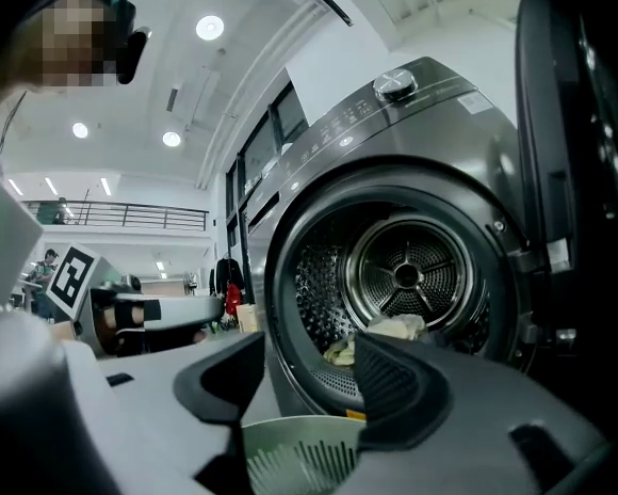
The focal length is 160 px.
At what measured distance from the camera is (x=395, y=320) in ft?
1.10

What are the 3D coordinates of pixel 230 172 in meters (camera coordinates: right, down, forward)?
(-2.551, -2.484, 4.690)

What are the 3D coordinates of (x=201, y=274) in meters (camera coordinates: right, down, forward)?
(-3.051, 0.759, 4.016)

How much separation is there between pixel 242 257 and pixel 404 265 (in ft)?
10.54

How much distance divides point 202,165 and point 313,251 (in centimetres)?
571.4

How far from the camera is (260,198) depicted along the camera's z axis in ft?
1.35

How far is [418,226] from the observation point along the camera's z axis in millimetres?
549

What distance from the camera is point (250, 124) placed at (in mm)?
3381

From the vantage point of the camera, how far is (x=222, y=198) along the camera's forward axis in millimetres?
4311

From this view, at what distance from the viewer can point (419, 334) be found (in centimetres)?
29.4

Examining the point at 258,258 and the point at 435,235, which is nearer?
the point at 258,258

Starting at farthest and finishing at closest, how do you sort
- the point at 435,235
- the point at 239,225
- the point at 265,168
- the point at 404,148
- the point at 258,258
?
the point at 239,225 > the point at 265,168 > the point at 435,235 > the point at 258,258 > the point at 404,148

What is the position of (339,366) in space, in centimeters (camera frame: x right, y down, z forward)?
(7.2, 27.5, 31.6)

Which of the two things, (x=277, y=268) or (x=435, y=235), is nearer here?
(x=277, y=268)

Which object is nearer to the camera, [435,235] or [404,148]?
[404,148]

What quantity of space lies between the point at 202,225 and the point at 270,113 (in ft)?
12.77

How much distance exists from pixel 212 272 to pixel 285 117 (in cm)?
363.4

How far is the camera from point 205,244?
14.763 ft

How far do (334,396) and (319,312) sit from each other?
1.133 ft

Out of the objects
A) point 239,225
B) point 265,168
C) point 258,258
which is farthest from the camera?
point 239,225

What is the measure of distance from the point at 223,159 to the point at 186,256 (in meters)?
3.38

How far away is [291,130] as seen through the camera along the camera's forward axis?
2581mm

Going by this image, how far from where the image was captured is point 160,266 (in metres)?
4.34
